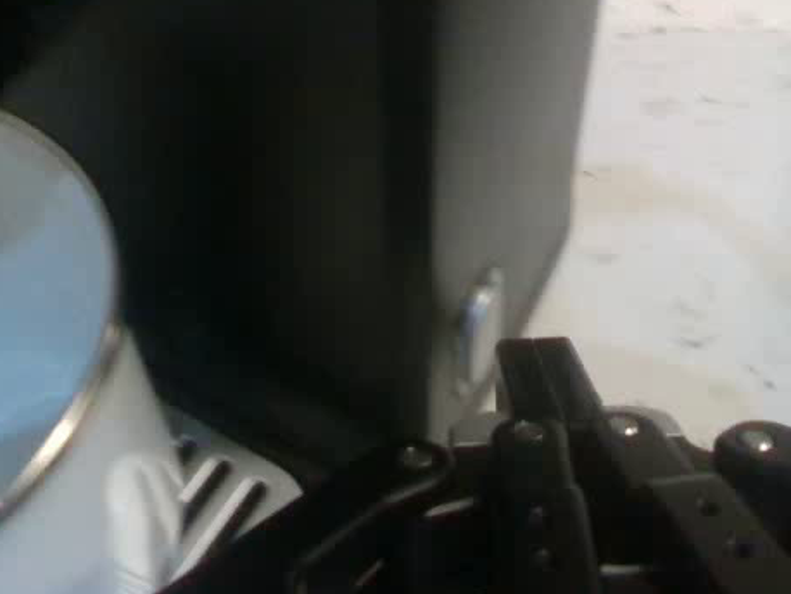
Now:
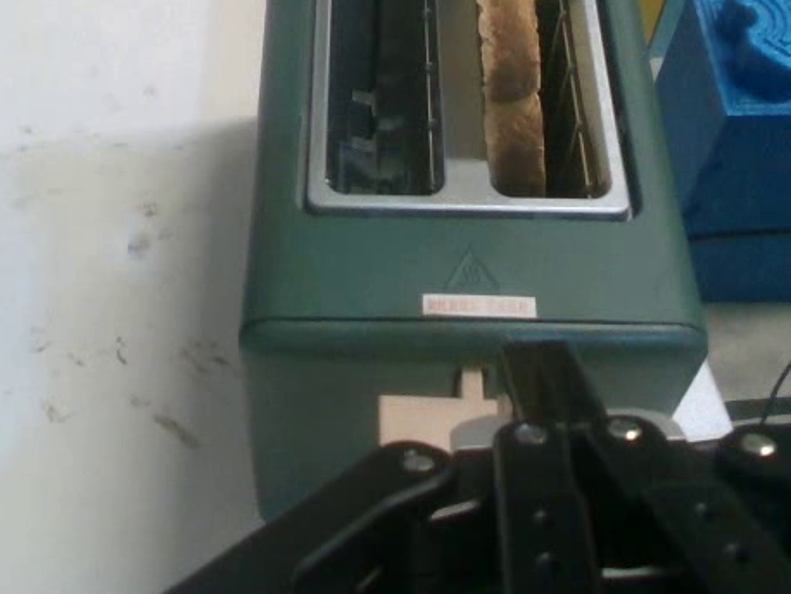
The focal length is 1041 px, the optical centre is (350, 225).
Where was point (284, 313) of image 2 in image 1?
out of view
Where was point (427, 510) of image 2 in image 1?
moved
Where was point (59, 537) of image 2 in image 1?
out of view
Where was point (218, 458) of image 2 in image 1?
out of view
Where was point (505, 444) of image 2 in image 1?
on the gripper
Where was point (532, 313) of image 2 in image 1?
out of view
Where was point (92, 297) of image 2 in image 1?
[785, 280]
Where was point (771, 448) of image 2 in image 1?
on the gripper
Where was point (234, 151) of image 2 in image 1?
out of view
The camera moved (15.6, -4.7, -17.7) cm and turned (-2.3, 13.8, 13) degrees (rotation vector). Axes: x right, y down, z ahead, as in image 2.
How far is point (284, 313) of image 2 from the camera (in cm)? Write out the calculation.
Same point in image 1: out of view, so can't triangulate
Estimated depth ~ 27.7 cm
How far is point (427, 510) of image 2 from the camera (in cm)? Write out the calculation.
Same point in image 1: it moved, so can't triangulate
Estimated depth ~ 13.1 cm
